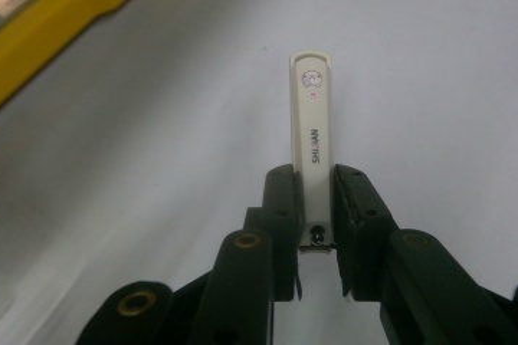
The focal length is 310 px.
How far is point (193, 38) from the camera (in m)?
0.160
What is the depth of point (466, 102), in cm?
16.4
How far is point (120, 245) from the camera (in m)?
0.132
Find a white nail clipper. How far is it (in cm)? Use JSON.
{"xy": [310, 62], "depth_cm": 9.4}
